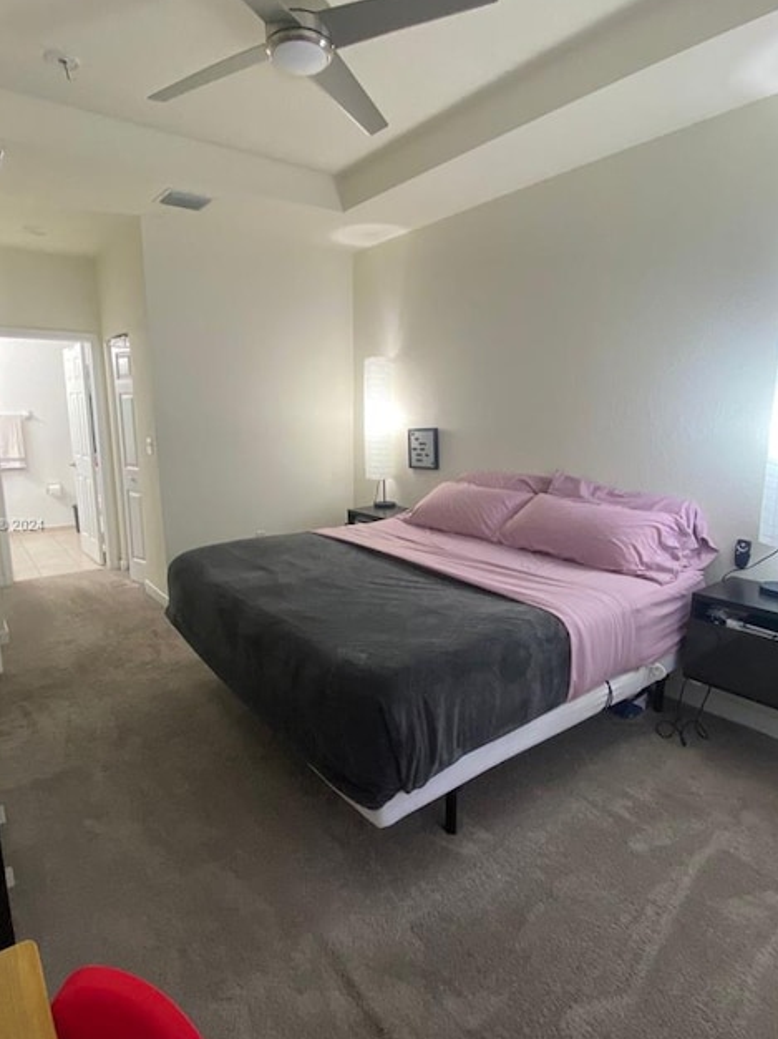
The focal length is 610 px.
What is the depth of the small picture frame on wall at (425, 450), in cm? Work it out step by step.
Edges: (423, 427), (423, 472)
Real span ≈ 32.2 cm
Apparent span = 472 - 427 = 45 px
Depth = focal length * real span / apparent span = 610 * 32.2 / 45 = 436.5 cm
